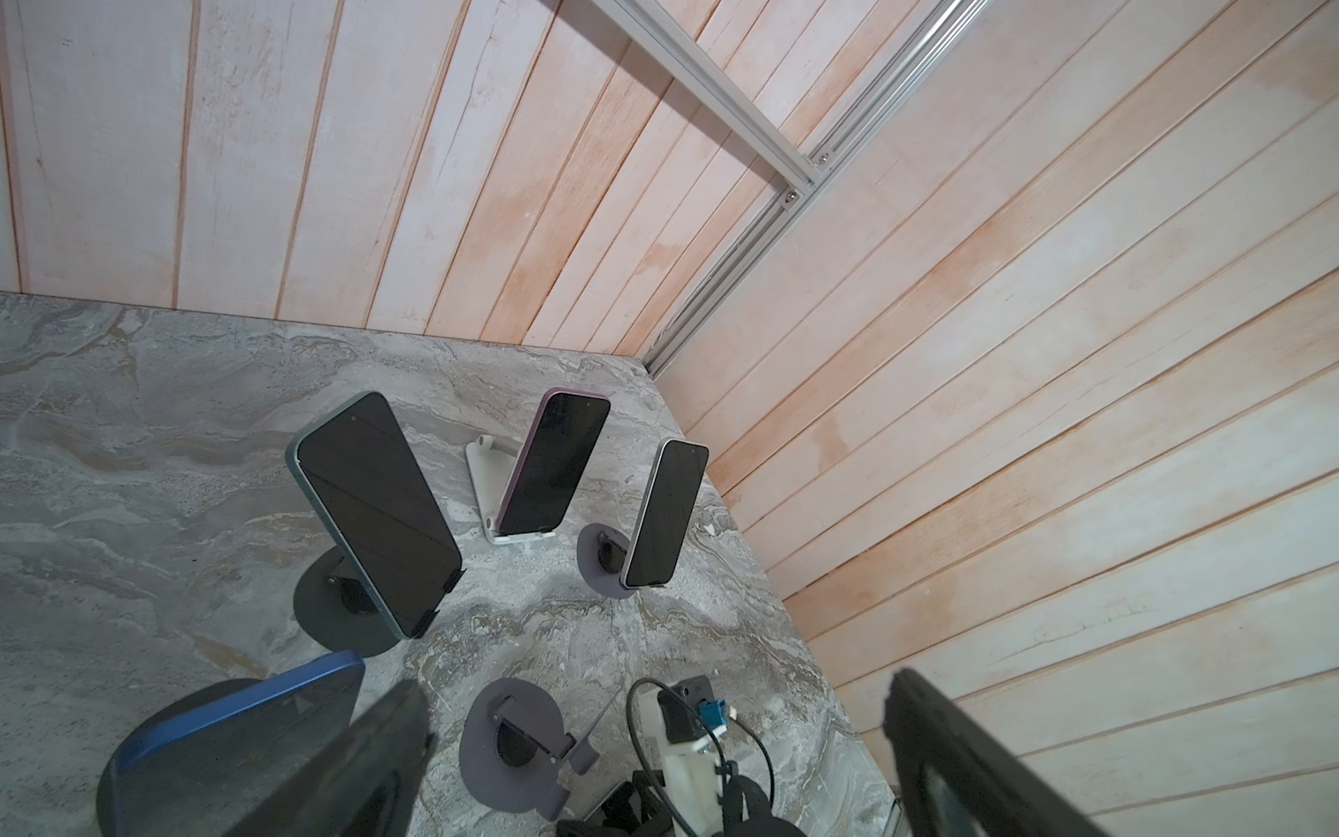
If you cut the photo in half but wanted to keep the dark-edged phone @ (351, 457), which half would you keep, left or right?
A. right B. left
B
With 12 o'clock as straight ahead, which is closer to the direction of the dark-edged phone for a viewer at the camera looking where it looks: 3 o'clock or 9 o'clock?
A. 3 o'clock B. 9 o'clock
B
